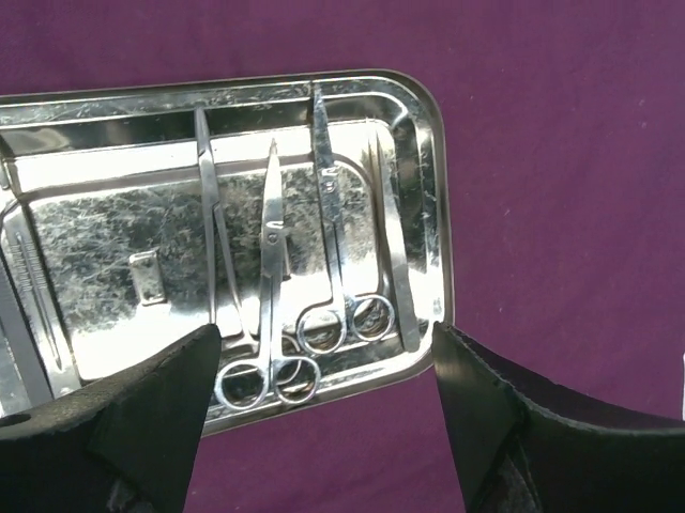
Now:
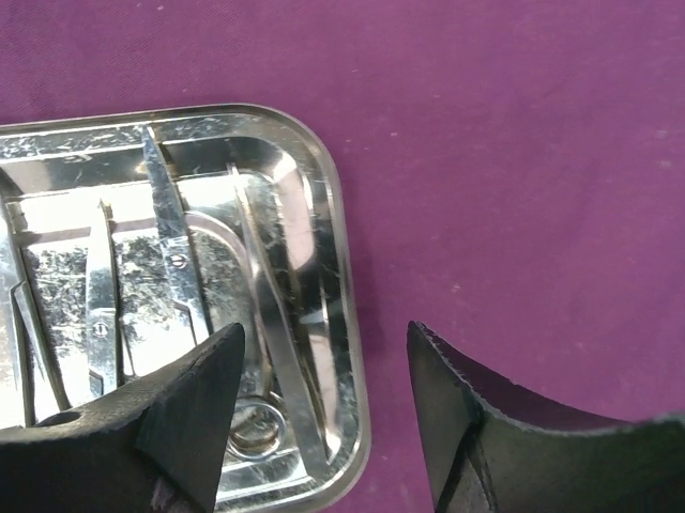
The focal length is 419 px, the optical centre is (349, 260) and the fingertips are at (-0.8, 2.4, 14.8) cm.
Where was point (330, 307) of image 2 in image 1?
[428, 224]
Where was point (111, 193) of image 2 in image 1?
[281, 135]
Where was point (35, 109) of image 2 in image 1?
[233, 68]
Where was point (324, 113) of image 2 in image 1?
[428, 79]
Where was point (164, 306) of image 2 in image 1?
[313, 222]
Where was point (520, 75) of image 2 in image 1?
[555, 56]
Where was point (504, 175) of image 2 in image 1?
[541, 130]
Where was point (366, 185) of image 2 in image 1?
[455, 134]
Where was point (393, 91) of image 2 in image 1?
[473, 65]
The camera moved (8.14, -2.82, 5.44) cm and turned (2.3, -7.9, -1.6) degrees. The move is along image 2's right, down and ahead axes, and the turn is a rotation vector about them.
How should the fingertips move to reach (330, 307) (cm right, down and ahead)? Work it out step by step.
Match in image 1: (428, 224)
Lens distortion: small
With the camera's turn undone = (428, 224) rotated by (-2.3, 7.9, 1.6) degrees = (490, 243)
Shift in x = 490 - 330 = 160 px
Pixels from centre = 490 - 349 = 141 px
Depth = (focal length · move right - pixels from centre · move ahead) / shift = (419 · 8.14 - 141 · 5.44) / 160 = (3410.66 - 767.04) / 160 = 2643.62 / 160 = 16.5 cm
Right of the camera = (x - centre x) · depth / focal length = (330 - 349) · 16.5 / 419 = -0.7 cm
Down from the camera = (y - centre y) · depth / focal length = (307 - 260) · 16.5 / 419 = 1.9 cm
Offset = (right, down, depth) - fingertips = (-0.7, 1.9, 16.5) - (-0.8, 2.4, 14.8) = (0.1, -0.5, 1.7) cm
If I closed now, would that point be between the fingertips? no
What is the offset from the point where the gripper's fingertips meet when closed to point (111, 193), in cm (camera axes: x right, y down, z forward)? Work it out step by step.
Match in image 1: (281, 135)
Lens distortion: small
With the camera's turn undone = (281, 135) rotated by (-2.3, 7.9, 1.6) degrees = (343, 154)
Shift in x = 343 - 111 = 232 px
Pixels from centre = 343 - 349 = -6 px
Depth = (focal length · move right - pixels from centre · move ahead) / shift = (419 · 8.14 - (-6) · 5.44) / 232 = (3410.66 - (-32.64)) / 232 = 3443.3 / 232 = 14.8 cm
Right of the camera = (x - centre x) · depth / focal length = (111 - 349) · 14.8 / 419 = -8.4 cm
Down from the camera = (y - centre y) · depth / focal length = (193 - 260) · 14.8 / 419 = -2.4 cm
Offset = (right, down, depth) - fingertips = (-8.4, -2.4, 14.8) - (-0.8, 2.4, 14.8) = (-7.6, -4.8, 0.0) cm
If I closed now, would that point be between the fingertips? no
